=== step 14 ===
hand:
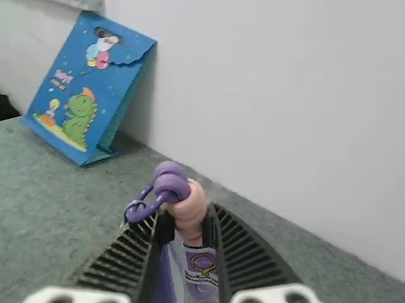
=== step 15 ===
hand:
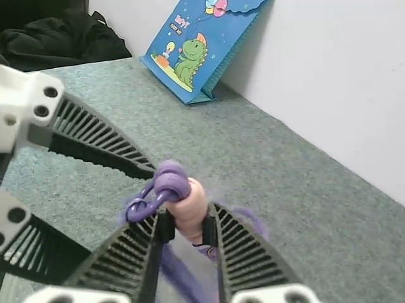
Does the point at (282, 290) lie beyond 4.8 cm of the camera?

Yes.

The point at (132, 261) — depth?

8.9 cm.

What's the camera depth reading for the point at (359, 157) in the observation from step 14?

39.8 cm.

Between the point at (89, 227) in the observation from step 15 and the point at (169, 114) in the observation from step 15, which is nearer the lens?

The point at (89, 227) in the observation from step 15.

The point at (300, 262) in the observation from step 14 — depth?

42.2 cm.

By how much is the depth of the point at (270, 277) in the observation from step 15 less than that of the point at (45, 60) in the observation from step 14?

65.1 cm.

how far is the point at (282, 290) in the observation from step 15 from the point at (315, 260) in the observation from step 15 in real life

32.4 cm.

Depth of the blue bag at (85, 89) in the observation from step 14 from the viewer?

54.1 cm.

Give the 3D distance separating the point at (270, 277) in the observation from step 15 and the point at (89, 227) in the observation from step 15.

31.1 cm.

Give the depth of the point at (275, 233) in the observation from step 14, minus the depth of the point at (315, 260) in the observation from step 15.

10.1 cm.

